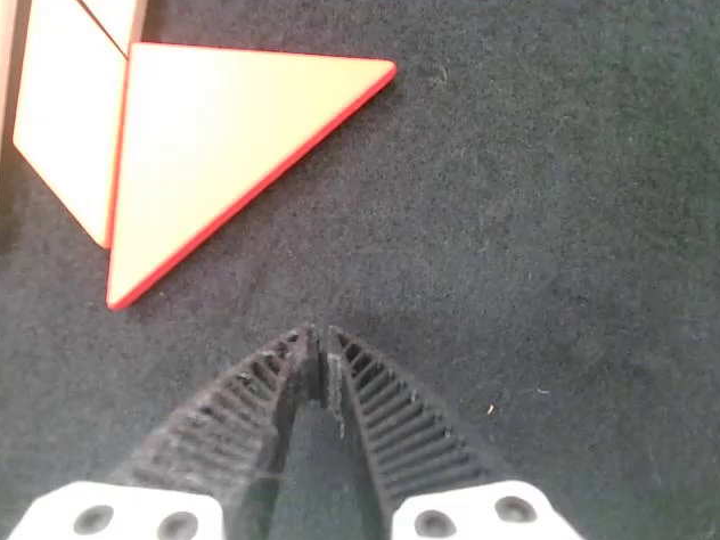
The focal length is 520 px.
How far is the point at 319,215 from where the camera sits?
5.91 inches

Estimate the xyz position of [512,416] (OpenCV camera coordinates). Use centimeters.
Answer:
(4.3, 4.1, 14.7)

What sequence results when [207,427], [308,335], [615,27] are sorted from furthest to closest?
[615,27] > [308,335] > [207,427]

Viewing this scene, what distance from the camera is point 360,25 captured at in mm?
146

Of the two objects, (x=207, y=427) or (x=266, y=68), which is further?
(x=266, y=68)

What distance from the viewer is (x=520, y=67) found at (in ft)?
0.486

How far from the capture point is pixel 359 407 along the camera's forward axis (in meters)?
0.100

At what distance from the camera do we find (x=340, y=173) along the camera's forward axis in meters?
0.149

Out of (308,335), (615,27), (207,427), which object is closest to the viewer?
(207,427)

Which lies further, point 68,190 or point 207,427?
point 68,190

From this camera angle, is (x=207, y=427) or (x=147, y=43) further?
(x=147, y=43)

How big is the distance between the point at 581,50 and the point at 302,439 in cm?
13.6

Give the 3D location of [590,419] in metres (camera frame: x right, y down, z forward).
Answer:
(0.065, 0.042, 0.148)

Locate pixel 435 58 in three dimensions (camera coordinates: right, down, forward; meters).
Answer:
(0.022, -0.060, 0.148)

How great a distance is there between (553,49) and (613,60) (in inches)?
0.69

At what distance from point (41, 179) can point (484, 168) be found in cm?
12.7

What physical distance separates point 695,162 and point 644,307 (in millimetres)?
44

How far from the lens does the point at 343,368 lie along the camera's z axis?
11.3 cm

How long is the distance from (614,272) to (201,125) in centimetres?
12.2

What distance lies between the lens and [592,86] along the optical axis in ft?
0.486

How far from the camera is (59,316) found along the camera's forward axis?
5.80 inches

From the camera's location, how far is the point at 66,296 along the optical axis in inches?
5.80

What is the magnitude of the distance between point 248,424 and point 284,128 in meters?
0.081
